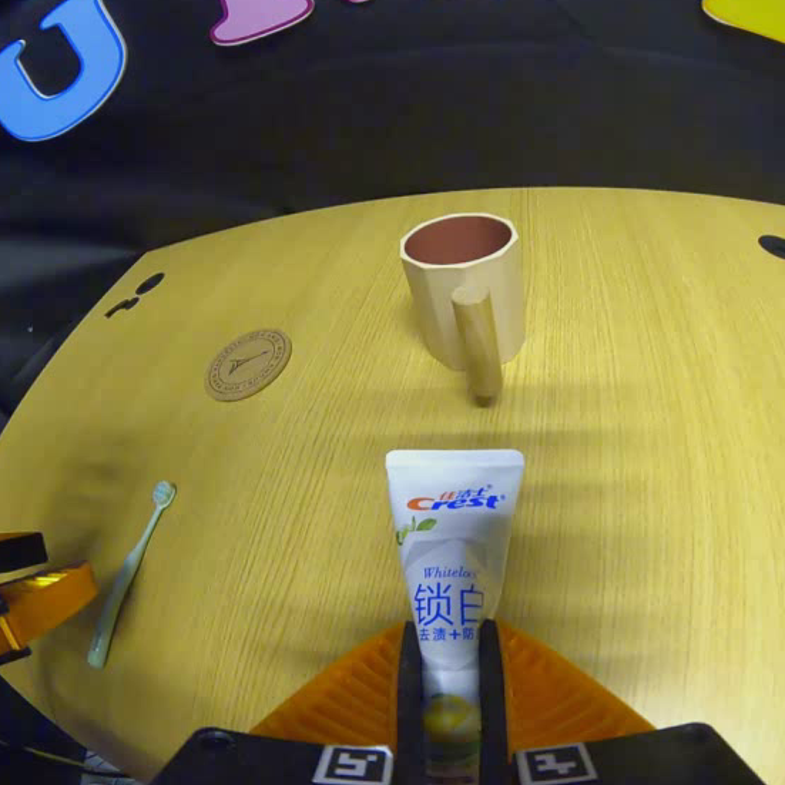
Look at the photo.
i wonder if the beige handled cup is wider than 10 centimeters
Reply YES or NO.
NO.
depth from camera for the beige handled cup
Depth: 31 centimeters.
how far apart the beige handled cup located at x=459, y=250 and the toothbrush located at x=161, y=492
I get 32 centimeters.
